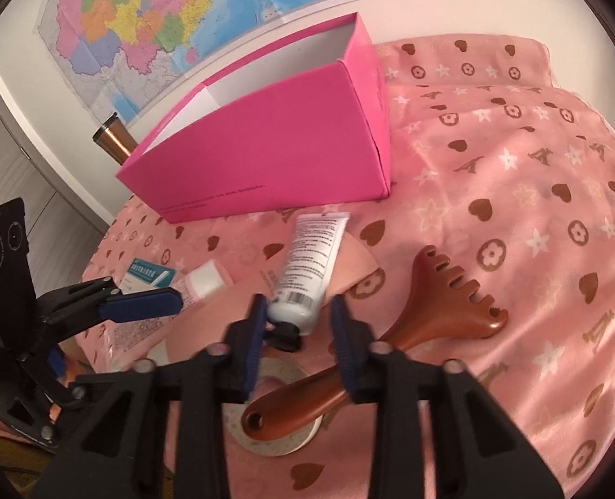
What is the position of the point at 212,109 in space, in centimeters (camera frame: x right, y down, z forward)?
(-16.6, -24.7, 36.8)

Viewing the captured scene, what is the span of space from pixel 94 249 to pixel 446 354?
165.6 centimetres

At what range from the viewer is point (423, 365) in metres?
0.072

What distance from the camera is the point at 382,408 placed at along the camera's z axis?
5.6 centimetres

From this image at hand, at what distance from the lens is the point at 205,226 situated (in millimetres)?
260

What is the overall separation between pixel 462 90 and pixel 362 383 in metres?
0.324

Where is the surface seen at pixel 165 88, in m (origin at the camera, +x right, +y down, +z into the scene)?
(-0.312, -0.357, 0.400)

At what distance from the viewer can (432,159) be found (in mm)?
172

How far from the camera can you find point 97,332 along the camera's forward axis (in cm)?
24.5

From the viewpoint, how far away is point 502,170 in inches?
5.34

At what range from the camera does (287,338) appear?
0.368ft

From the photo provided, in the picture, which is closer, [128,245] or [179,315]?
[179,315]

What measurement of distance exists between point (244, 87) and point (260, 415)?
42.9 cm

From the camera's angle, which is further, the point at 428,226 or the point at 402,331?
the point at 428,226

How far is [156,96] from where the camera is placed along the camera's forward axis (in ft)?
1.390

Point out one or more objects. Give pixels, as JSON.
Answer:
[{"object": "pink heart-and-flower blanket", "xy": [510, 156]}]

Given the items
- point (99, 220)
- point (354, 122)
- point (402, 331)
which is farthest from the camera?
point (99, 220)

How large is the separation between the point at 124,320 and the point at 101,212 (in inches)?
59.33
